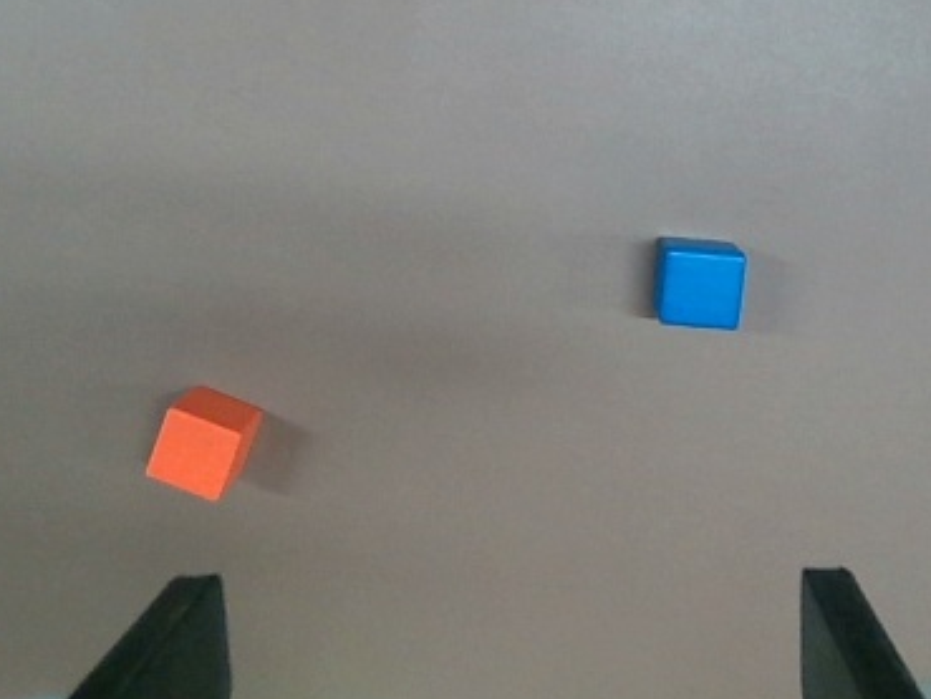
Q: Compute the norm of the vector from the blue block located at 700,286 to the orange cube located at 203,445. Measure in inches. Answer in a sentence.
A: The orange cube located at 203,445 lies at a distance from the blue block located at 700,286 of about 13.0 inches.
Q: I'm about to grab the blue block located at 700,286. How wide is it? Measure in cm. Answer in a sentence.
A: The width of the blue block located at 700,286 is 5.6 centimetres.
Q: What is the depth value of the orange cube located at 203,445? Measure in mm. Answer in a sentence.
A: From where the picture was taken, the orange cube located at 203,445 is about 620 millimetres away.
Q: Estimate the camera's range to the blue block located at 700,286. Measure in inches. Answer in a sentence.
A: Measured from the camera, the blue block located at 700,286 is 23.9 inches away.
